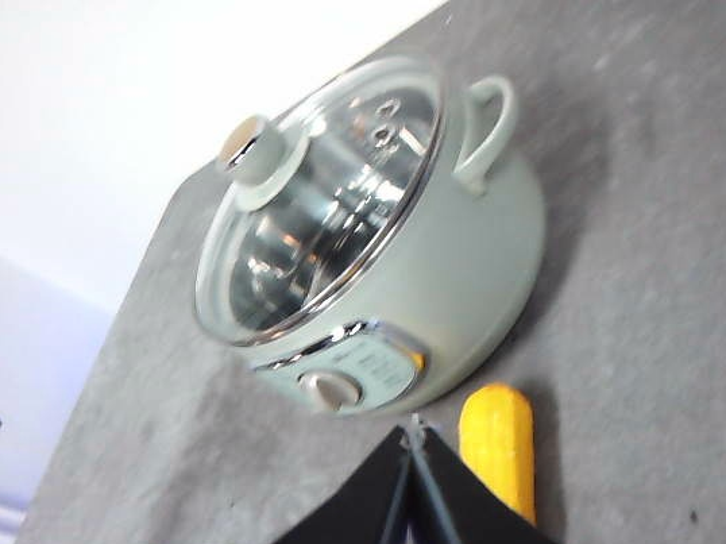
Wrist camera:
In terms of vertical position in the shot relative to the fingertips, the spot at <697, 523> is further down.
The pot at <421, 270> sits 22.0 centimeters from the gripper's fingertips.
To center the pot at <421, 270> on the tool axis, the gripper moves 0.3 centimeters to the right and 2.6 centimeters down.
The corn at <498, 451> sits 21.6 centimeters from the gripper's fingertips.
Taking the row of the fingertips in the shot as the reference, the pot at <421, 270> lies above it.
